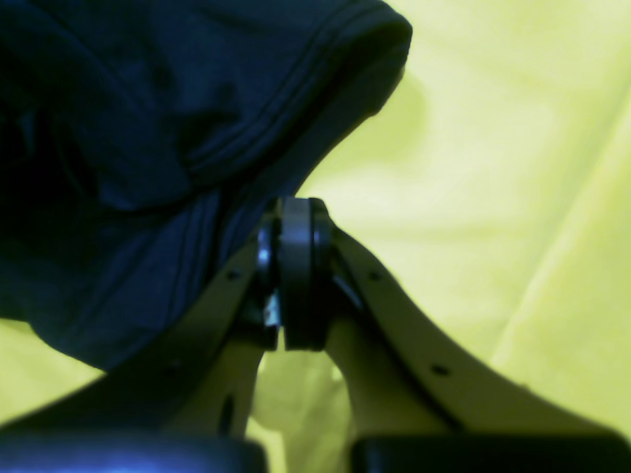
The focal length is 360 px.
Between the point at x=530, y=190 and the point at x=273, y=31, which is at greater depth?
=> the point at x=530, y=190
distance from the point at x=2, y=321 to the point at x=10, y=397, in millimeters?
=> about 37mm
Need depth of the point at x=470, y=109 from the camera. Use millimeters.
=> about 179mm
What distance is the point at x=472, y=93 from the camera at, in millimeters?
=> about 179mm
